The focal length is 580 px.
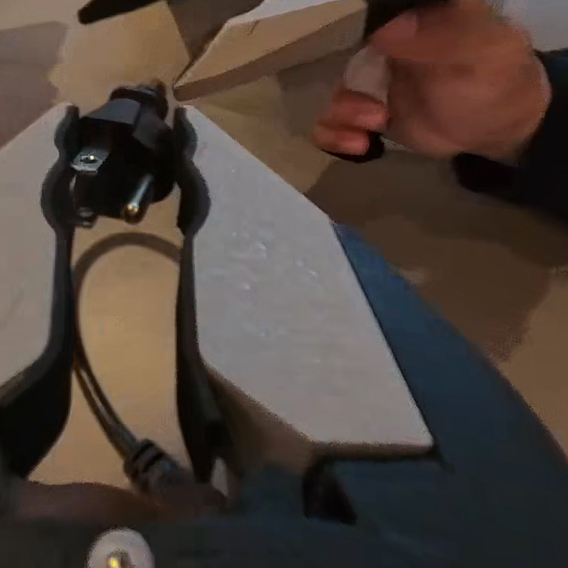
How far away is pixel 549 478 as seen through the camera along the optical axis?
75 mm

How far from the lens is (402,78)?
0.273 meters

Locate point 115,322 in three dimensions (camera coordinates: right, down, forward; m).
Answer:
(-0.087, 0.019, 0.293)

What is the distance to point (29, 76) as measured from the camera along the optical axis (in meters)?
0.369

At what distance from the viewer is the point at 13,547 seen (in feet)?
0.172

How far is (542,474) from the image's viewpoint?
7.6 centimetres

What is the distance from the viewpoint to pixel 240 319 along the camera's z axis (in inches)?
3.23

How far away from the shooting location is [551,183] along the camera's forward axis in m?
0.306

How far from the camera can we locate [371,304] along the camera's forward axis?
0.292 feet

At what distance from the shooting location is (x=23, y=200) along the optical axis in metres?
0.091
